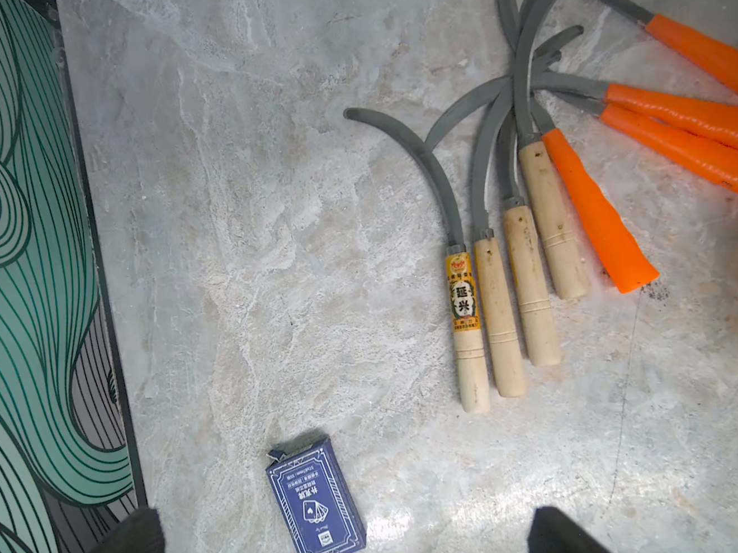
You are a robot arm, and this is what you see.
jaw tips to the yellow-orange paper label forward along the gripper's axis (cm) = 23.8
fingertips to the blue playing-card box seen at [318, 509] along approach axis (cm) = 15.9
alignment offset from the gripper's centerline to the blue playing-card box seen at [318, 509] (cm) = left: 2.2; down: 21.0
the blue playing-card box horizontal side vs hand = left
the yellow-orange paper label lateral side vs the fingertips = right
